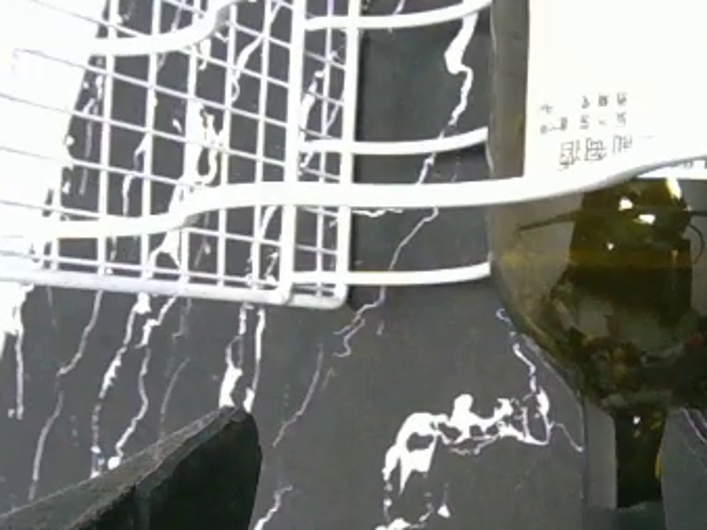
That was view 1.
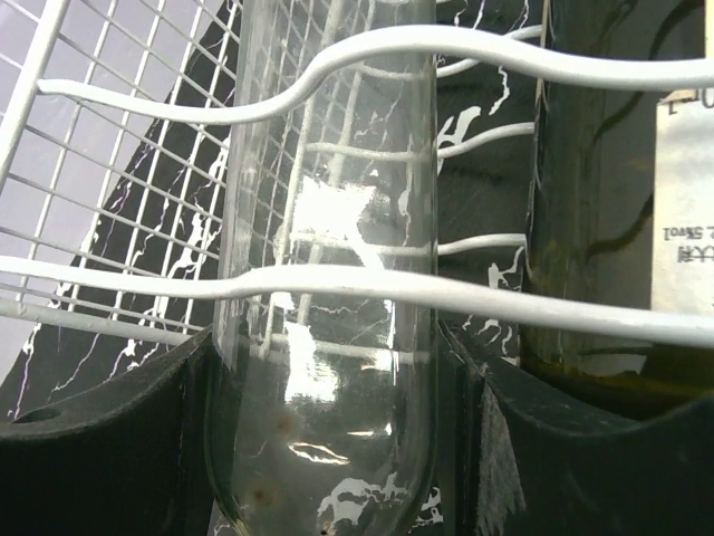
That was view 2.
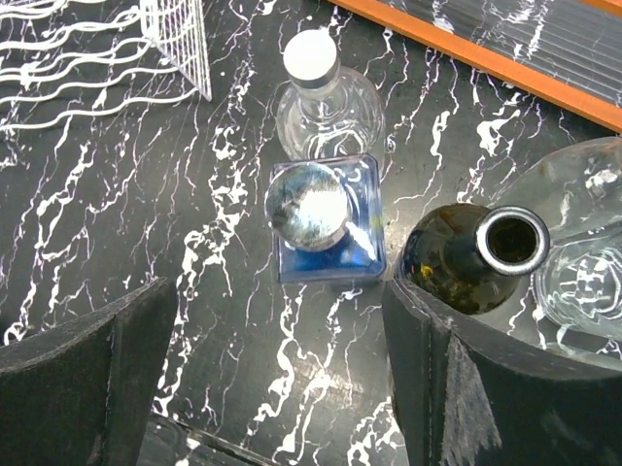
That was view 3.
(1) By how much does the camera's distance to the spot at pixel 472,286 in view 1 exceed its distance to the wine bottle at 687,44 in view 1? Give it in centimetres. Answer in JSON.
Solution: {"answer_cm": 11.9}
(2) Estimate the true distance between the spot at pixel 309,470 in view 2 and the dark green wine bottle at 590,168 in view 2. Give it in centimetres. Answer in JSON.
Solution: {"answer_cm": 8.5}
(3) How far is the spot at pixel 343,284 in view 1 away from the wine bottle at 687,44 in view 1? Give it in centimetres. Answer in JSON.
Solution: {"answer_cm": 17.1}
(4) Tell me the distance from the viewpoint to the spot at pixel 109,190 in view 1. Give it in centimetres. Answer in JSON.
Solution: {"answer_cm": 41.8}
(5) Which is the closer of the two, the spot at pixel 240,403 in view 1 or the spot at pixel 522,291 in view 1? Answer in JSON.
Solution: {"answer": "spot at pixel 522,291 in view 1"}
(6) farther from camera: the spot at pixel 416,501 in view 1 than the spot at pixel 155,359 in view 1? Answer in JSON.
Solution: {"answer": false}
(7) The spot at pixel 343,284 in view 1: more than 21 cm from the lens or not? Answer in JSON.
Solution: {"answer": true}
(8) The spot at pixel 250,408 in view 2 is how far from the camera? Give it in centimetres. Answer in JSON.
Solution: {"answer_cm": 10.5}
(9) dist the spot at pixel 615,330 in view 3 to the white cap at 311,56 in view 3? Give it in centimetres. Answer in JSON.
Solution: {"answer_cm": 29.7}
